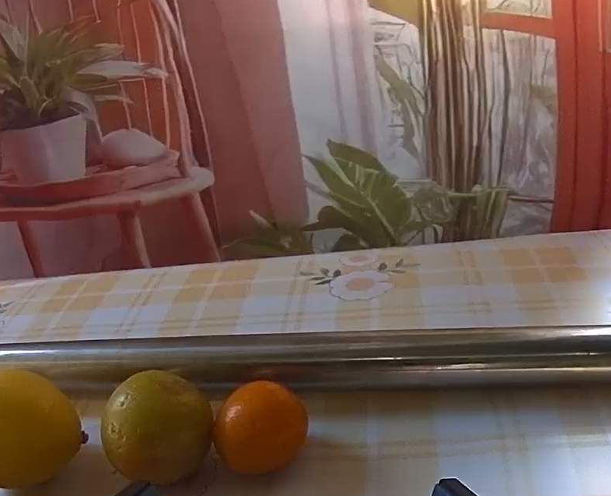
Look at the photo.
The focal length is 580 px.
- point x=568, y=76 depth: 22.0 inches
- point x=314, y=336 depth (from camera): 10.5 inches
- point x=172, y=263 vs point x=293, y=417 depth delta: 21.4 inches
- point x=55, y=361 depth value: 11.2 inches
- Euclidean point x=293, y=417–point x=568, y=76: 19.9 inches
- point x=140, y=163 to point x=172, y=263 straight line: 5.6 inches
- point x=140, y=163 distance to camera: 28.0 inches
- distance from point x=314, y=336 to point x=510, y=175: 17.2 inches
